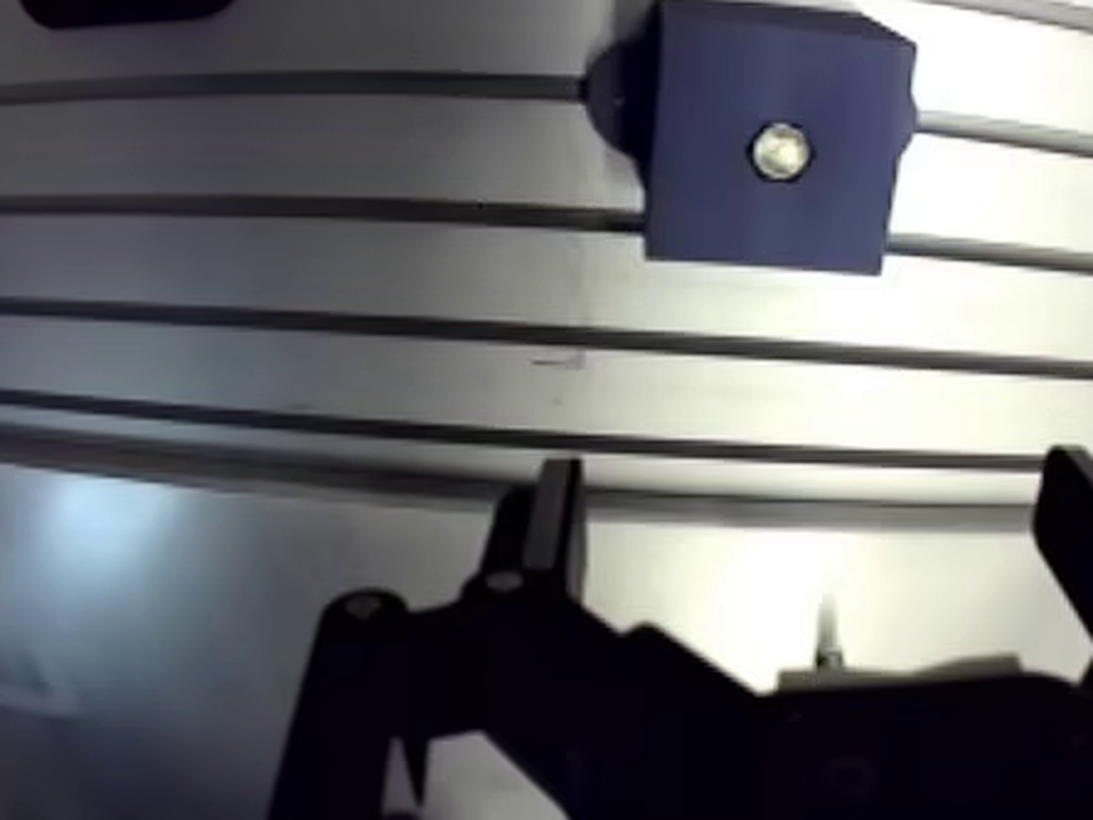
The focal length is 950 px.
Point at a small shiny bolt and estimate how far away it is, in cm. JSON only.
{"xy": [779, 153], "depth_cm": 27.0}
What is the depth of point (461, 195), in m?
0.347
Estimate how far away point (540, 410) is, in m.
0.392
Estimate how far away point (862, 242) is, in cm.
28.3
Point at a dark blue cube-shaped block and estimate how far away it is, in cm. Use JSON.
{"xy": [791, 70], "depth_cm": 25.9}
